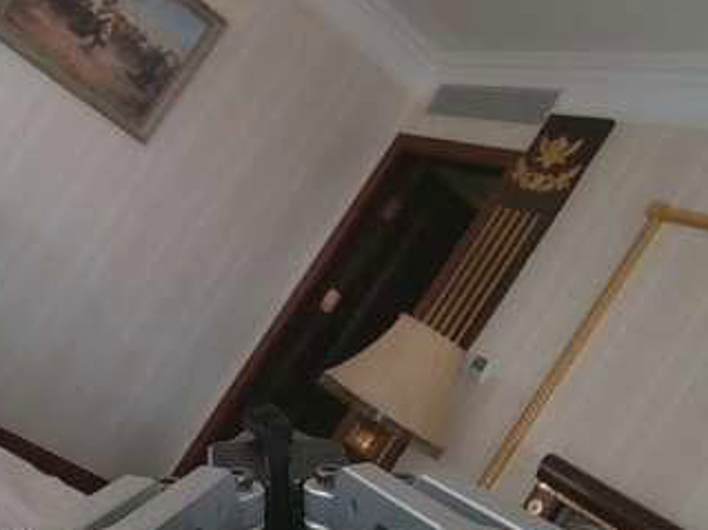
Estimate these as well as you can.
I'd like the distance from the camera to the spot at pixel (695,92). I need it in m.
2.85m
how about the spot at pixel (349,100), is it farther than 5m from the camera
no
Now find how far the spot at pixel (480,156) is from the spot at pixel (349,100). I need it in m.
0.71m
What is the direct line distance between the spot at pixel (85,409) and the spot at pixel (100,462) in m?
0.26m
dist the spot at pixel (476,27) to the spot at pixel (695,92) in m?
0.97m
